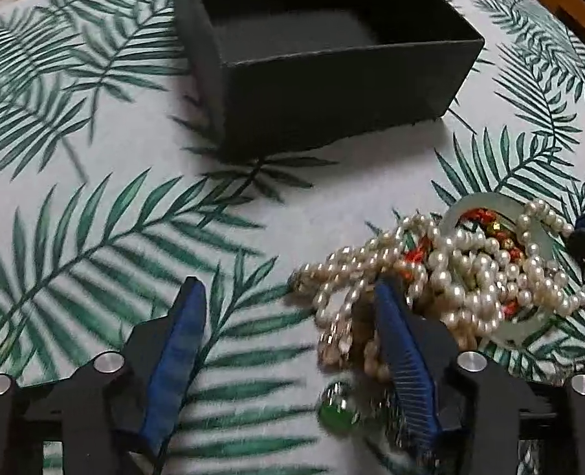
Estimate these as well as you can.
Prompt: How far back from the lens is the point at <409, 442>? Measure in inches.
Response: It's about 5.1 inches away.

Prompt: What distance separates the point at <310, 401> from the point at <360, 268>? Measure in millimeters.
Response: It comes to 53 millimeters.

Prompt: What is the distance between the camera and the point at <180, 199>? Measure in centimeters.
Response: Estimated at 16.2 centimeters.

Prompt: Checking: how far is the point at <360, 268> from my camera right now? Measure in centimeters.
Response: I'd say 15.0 centimeters.

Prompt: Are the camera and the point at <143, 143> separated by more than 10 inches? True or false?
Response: false

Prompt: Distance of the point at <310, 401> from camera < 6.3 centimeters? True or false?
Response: false

